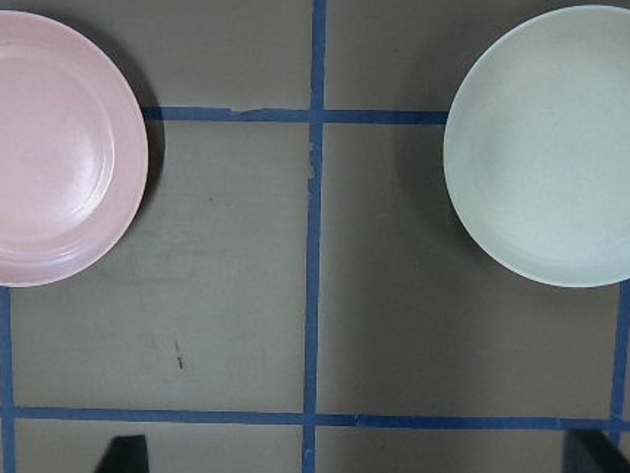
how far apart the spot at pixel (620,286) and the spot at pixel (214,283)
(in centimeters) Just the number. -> 32.1
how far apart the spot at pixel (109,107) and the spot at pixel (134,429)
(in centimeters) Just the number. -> 26.6
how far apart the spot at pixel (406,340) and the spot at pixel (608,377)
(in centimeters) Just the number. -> 16.6
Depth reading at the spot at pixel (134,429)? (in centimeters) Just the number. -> 57.8
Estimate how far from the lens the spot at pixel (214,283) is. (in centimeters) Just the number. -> 55.1
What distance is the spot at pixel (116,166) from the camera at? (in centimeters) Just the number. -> 52.6
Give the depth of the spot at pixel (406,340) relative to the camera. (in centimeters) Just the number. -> 55.9
